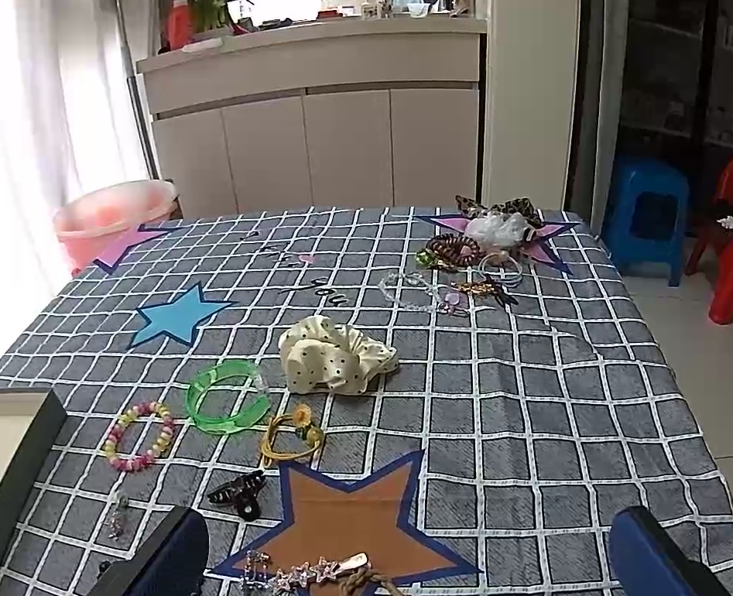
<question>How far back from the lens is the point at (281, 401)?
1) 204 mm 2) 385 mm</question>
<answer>2) 385 mm</answer>
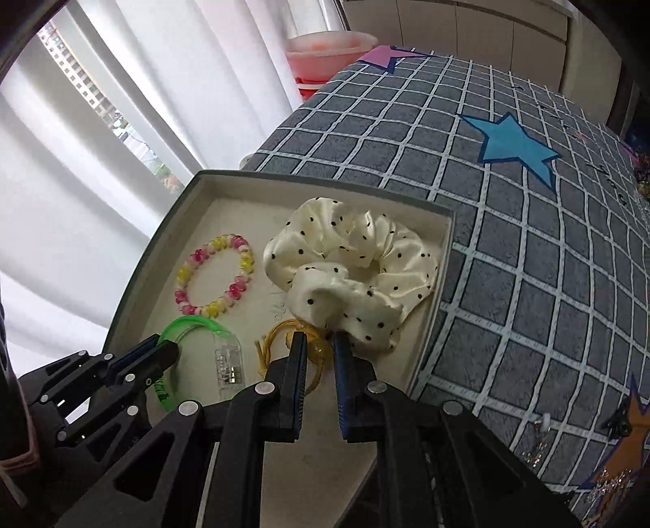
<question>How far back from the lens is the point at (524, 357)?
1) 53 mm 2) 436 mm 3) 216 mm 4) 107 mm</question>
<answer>4) 107 mm</answer>
